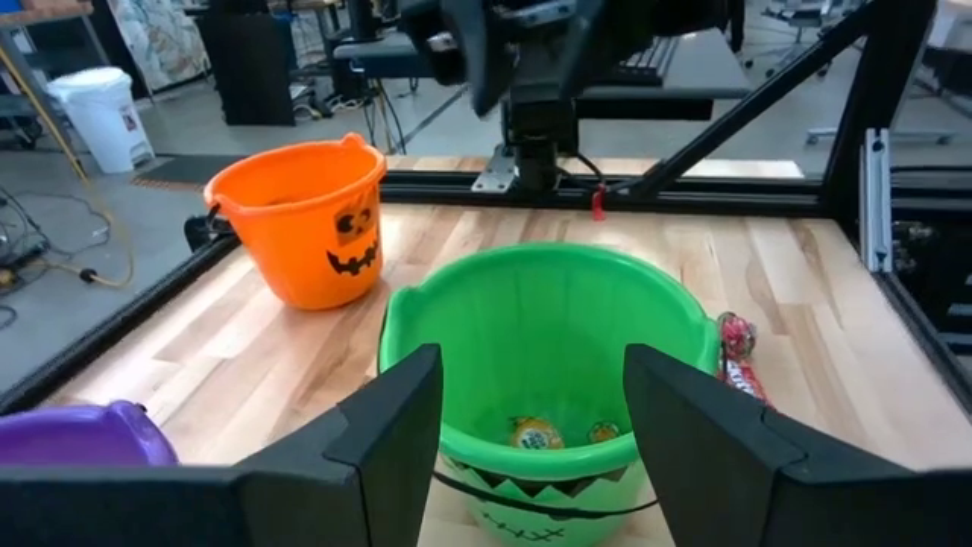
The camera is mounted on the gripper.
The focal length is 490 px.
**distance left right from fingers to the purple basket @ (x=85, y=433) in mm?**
left 200 mm

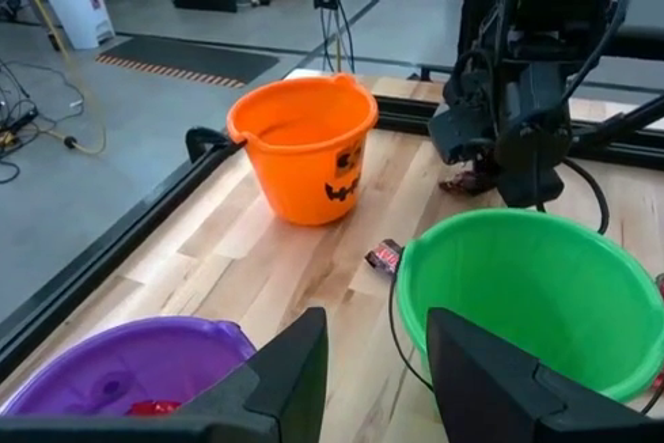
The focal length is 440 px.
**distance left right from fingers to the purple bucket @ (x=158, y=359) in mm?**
left 136 mm

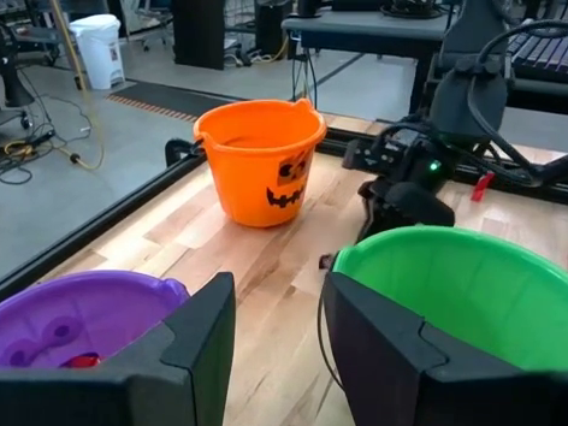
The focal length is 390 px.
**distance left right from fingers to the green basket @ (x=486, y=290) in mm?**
right 185 mm

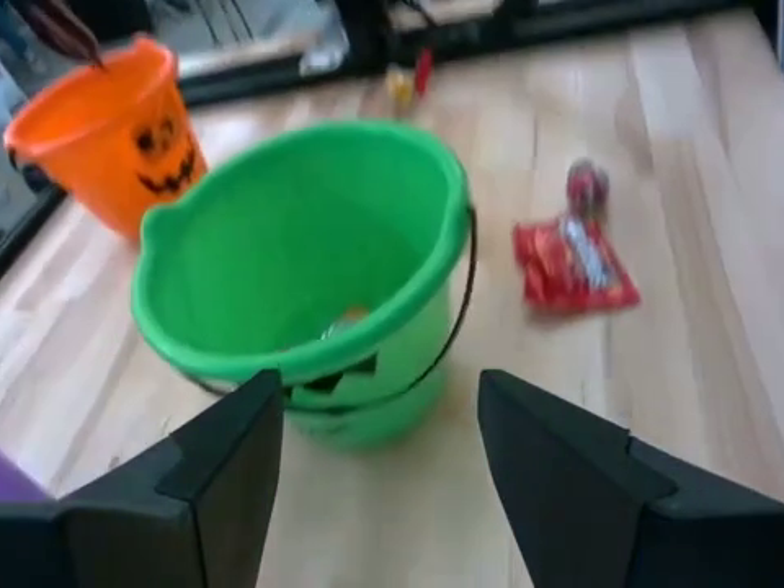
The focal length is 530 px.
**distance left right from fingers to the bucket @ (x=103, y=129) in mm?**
left 192 mm

